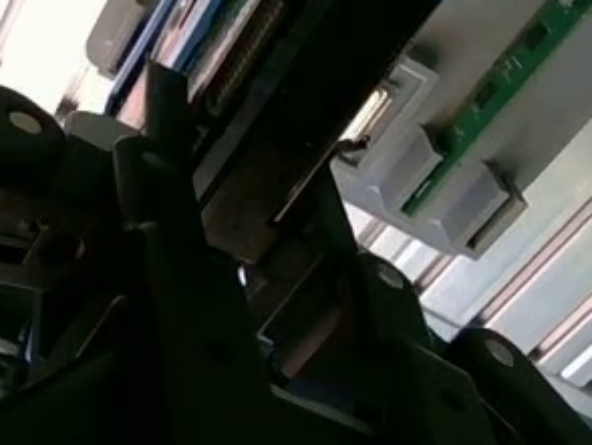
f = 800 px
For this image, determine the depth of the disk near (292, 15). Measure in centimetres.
approximately 13.1 cm

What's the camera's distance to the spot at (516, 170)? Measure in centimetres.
approximately 38.1 cm

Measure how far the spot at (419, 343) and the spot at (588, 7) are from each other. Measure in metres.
approximately 0.236 m

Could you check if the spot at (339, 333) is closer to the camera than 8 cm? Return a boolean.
false

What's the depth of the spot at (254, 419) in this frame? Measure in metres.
approximately 0.078 m

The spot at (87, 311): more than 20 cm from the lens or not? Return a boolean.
false

